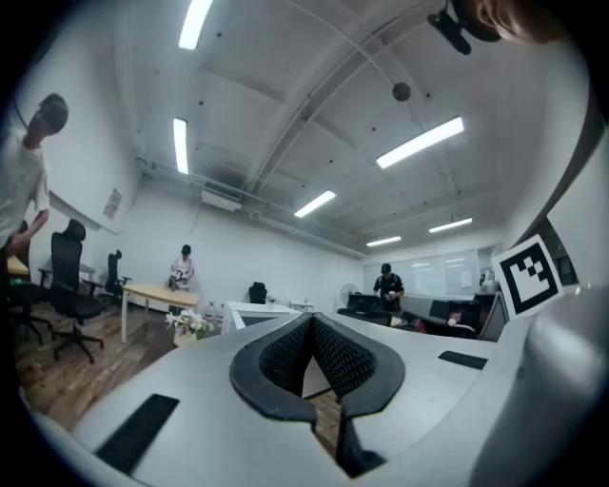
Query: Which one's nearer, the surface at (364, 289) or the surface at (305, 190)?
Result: the surface at (305, 190)
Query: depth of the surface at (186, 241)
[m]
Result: around 3.05 meters
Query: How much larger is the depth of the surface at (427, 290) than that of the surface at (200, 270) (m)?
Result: around 1.04 meters
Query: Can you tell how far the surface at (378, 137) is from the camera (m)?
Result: around 2.12 meters
